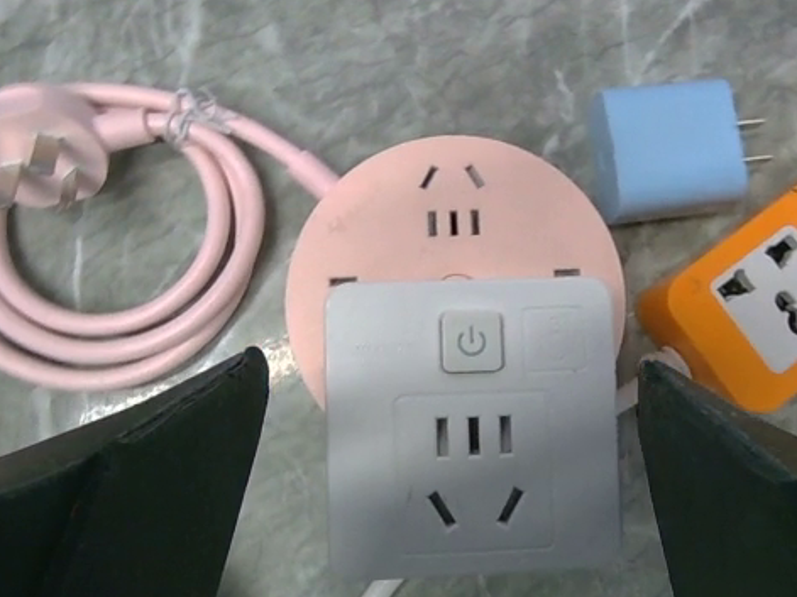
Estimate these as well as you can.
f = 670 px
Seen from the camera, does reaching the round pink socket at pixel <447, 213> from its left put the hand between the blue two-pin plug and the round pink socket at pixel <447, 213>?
no
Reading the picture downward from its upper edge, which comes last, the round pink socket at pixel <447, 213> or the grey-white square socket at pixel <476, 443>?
the grey-white square socket
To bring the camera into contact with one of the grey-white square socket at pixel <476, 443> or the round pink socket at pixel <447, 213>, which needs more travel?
the round pink socket
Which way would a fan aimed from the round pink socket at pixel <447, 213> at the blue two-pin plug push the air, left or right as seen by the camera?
right
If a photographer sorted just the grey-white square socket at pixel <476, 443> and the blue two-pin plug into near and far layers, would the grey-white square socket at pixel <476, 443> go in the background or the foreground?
the foreground
